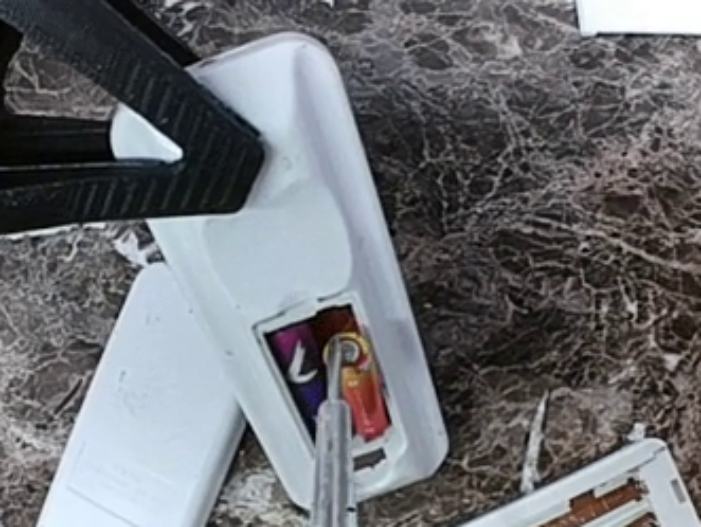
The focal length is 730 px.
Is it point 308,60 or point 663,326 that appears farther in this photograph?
point 663,326

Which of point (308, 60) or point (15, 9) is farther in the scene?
point (308, 60)

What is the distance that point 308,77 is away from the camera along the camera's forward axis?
0.141 m

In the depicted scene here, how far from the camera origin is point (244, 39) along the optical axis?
0.277 metres

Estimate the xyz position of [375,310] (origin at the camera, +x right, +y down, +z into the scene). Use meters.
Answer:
(0.006, 0.011, 0.167)

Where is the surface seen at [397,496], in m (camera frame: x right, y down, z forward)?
(0.015, 0.071, 0.213)

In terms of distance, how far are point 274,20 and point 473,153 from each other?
0.099 m

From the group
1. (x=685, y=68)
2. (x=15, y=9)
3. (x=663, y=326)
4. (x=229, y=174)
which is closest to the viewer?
(x=15, y=9)

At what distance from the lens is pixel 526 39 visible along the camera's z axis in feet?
0.822

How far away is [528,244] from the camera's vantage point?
0.750 ft

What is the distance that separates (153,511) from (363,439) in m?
0.075

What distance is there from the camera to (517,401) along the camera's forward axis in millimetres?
215

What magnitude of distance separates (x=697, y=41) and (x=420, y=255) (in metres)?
0.131

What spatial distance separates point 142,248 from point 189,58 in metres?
0.123

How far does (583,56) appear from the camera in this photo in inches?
9.61

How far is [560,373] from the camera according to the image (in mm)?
214

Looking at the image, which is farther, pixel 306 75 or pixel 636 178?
pixel 636 178

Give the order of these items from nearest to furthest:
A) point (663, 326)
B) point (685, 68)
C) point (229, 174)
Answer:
point (229, 174)
point (663, 326)
point (685, 68)

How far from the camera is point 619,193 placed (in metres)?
0.227

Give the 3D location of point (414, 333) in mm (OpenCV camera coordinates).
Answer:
(16, 17, 177)

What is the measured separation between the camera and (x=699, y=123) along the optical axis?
22.8cm

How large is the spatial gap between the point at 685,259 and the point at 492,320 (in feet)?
0.217

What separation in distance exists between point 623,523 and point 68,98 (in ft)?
0.867
